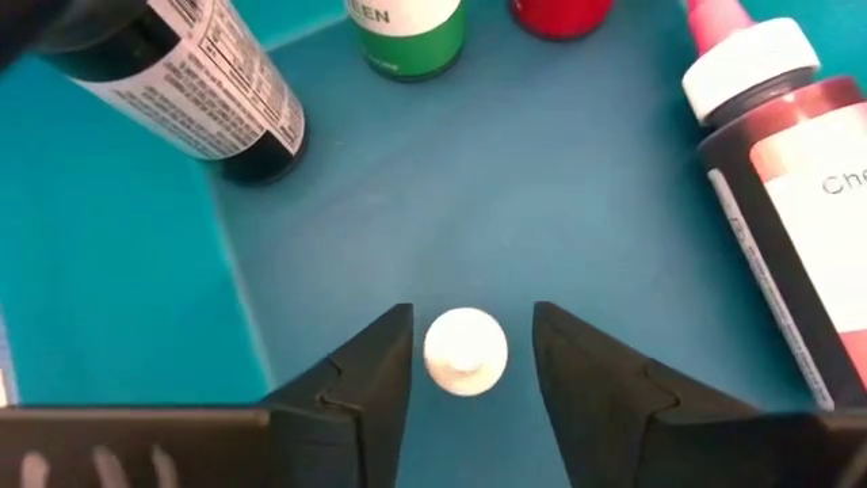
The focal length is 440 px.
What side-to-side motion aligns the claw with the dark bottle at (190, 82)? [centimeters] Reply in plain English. The horizontal offset in the image from the tool tip to the dark bottle at (190, 82) is 6.3cm to the left.
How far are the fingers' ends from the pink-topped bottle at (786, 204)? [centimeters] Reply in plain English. Measured at the fingertips, my distance to the pink-topped bottle at (786, 204) is 7.8cm.
